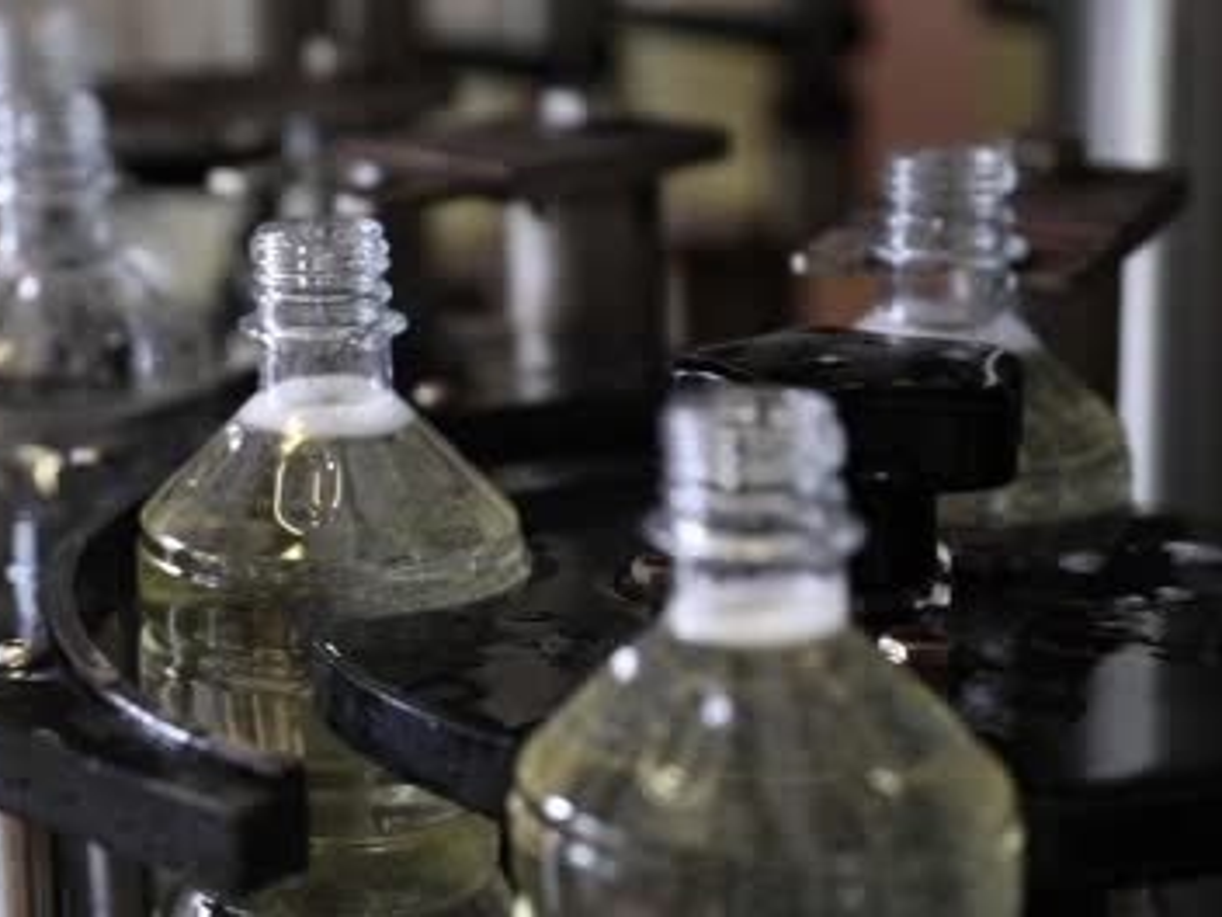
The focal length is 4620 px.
When the foam on liquid surface at column 328, row 408 is compared to the machine part at column 1057, row 244, the one with the greater longest dimension is the machine part.
The object referred to as the bottle shoulder at column 335, row 505 is roughly 6.6 centimetres long.
The distance from the camera to the foam on liquid surface at column 328, row 408 is 83.7 centimetres.
